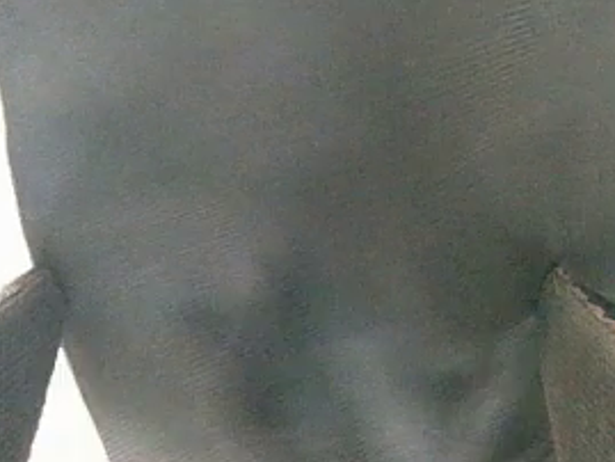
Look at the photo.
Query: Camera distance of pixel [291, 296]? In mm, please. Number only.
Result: 147
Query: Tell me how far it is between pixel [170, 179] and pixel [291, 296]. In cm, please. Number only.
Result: 3
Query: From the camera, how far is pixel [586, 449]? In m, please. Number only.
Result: 0.12
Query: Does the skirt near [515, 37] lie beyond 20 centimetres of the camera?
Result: No.
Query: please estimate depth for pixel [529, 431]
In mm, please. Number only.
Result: 157
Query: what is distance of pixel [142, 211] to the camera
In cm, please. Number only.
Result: 14
